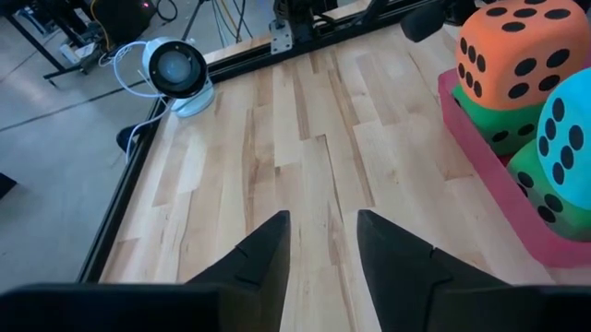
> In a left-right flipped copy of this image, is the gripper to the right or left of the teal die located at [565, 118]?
Right.
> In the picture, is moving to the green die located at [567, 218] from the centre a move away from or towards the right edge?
Towards.
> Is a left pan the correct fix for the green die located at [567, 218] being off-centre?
No.
